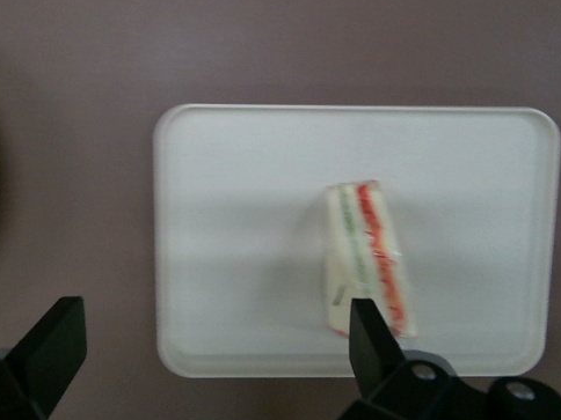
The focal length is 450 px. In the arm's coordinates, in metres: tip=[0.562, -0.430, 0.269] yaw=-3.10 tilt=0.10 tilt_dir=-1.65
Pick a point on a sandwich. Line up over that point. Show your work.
Sandwich: at (368, 259)
Where the gripper would land: (237, 196)
Error right in the image ≈ 0.114 m
Error up in the image ≈ -0.051 m
Image right, in the arm's axes = (cos(yaw), sin(yaw)) = (cos(-3.10), sin(-3.10)) = (-0.999, -0.042)
Image up, in the arm's axes = (-sin(yaw), cos(yaw)) = (0.042, -0.999)
Move = error right × image right + error up × image up = 0.114 × (-0.999, -0.042) + (-0.051) × (0.042, -0.999) = (-0.116, 0.046) m
Goal = tip + move = (0.562, -0.430) + (-0.116, 0.046) = (0.446, -0.384) m
Length of the move = √((-0.116)² + 0.046²) = 0.125 m
Already lined up (within 0.02 m)? 0.125 ≥ 0.02, so no
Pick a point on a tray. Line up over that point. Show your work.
Tray: at (230, 225)
Where the gripper would land: (237, 196)
Error right in the image ≈ -0.007 m
Error up in the image ≈ -0.027 m
Image right, in the arm's axes = (cos(yaw), sin(yaw)) = (cos(-3.10), sin(-3.10)) = (-0.999, -0.042)
Image up, in the arm's axes = (-sin(yaw), cos(yaw)) = (0.042, -0.999)
Move = error right × image right + error up × image up = -0.007 × (-0.999, -0.042) + (-0.027) × (0.042, -0.999) = (0.006, 0.027) m
Goal = tip + move = (0.562, -0.430) + (0.006, 0.027) = (0.568, -0.403) m
Length of the move = √(0.006² + 0.027²) = 0.028 m
Already lined up (within 0.02 m)? 0.028 ≥ 0.02, so no
